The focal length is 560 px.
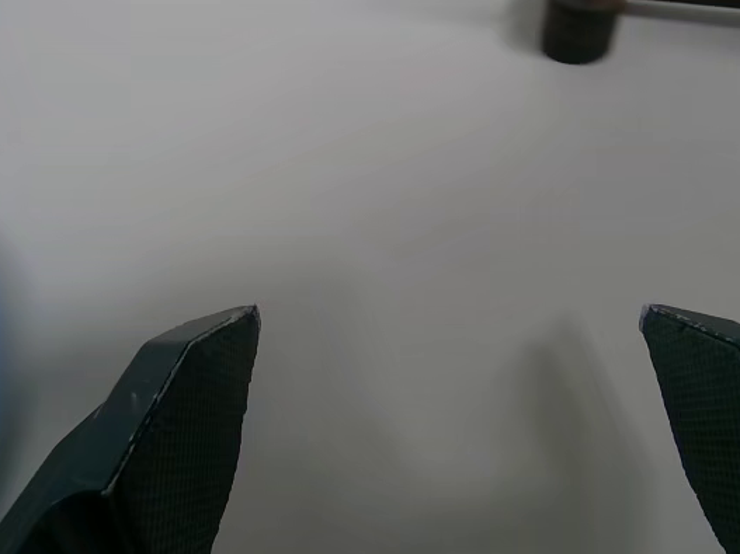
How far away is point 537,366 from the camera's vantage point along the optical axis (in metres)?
0.12

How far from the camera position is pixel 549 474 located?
0.10 metres

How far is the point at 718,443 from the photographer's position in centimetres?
7.5

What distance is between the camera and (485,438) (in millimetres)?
110

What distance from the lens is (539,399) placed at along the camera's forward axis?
0.11 meters

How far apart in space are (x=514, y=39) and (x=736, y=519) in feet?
0.52

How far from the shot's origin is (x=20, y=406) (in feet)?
0.39

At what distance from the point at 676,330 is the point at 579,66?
0.372 feet

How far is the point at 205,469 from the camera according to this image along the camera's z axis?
0.08 metres

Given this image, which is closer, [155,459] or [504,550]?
[155,459]

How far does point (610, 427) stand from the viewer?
10.8 centimetres

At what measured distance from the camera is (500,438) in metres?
0.11

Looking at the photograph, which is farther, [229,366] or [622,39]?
[622,39]

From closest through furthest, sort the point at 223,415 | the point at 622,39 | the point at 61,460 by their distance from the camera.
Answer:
1. the point at 61,460
2. the point at 223,415
3. the point at 622,39

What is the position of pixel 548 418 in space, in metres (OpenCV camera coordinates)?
(0.036, 0.029, 0.111)

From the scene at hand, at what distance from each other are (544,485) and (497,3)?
0.16 meters

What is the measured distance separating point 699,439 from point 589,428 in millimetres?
29

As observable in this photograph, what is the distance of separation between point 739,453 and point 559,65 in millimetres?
137

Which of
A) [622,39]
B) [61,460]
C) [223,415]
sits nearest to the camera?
[61,460]

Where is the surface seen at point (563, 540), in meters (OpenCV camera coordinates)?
(0.035, 0.047, 0.097)

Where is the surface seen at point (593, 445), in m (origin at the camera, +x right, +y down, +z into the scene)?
(0.044, 0.033, 0.106)

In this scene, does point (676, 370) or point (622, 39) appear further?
point (622, 39)

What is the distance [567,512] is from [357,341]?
5.3 cm
